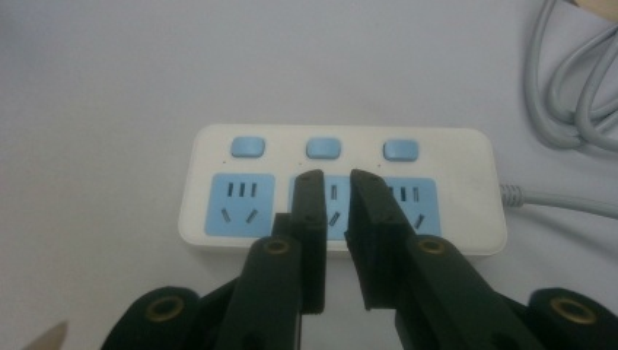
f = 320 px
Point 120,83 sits 9.3 in from the camera.
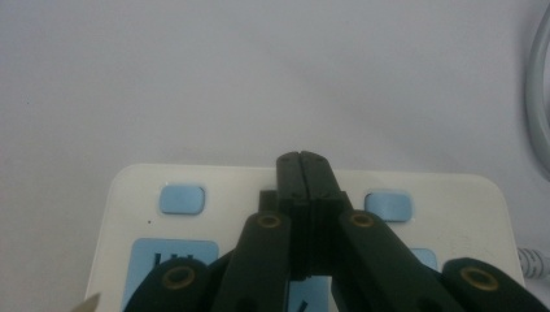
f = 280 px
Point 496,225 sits 4.4 in from the camera.
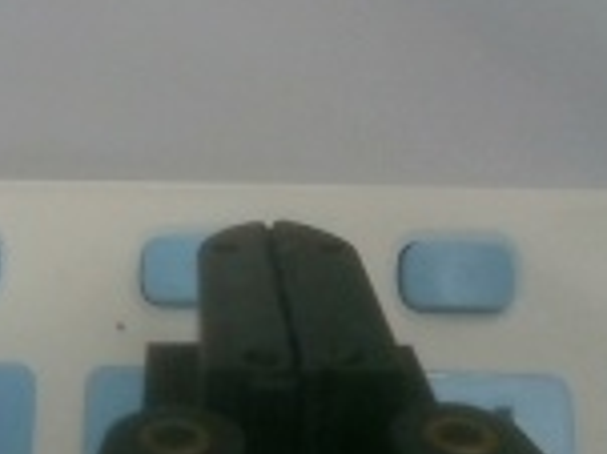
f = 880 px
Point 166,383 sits 3.3 in from the camera.
